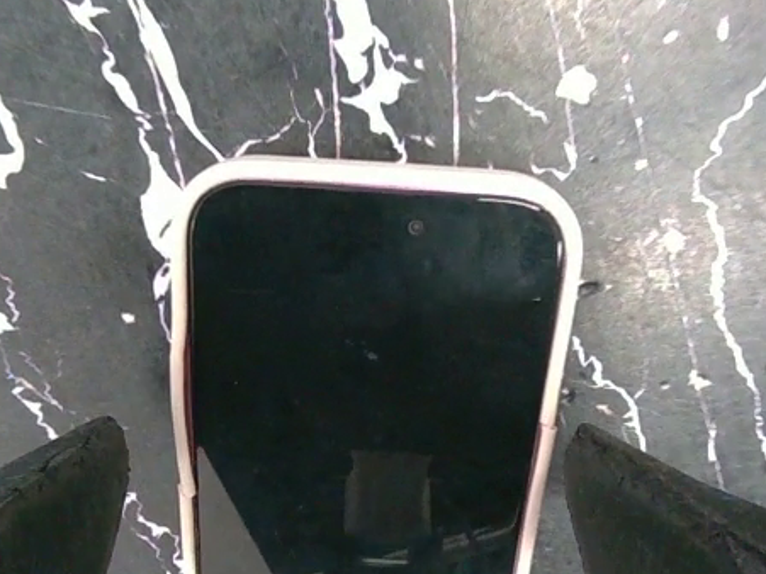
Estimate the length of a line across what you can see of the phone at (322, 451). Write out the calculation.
True span ≈ 7.7 cm
Endpoints: (177, 451), (551, 451)
Span in pixels = 551 - 177 = 374 px
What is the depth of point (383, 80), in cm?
13.3
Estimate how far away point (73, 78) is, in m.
0.136
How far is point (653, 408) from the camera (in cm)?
15.5
